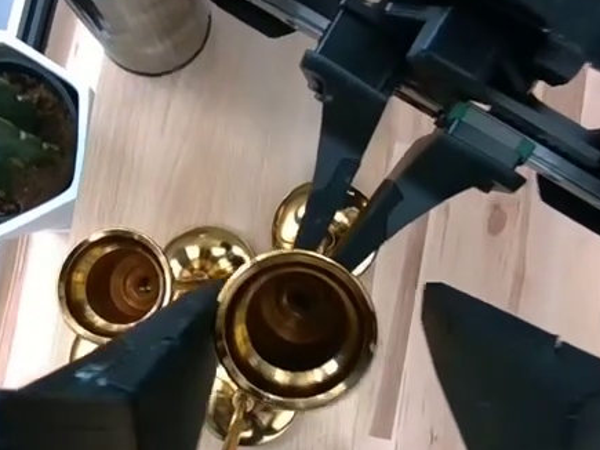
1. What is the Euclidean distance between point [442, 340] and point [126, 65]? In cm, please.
27.4 centimeters.
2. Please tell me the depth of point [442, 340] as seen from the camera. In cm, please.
9.6 centimeters.
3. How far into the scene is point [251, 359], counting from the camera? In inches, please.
3.7 inches.
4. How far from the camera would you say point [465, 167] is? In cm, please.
14.0 centimeters.
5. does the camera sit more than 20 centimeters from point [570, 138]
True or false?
False.
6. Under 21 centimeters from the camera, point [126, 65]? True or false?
False.
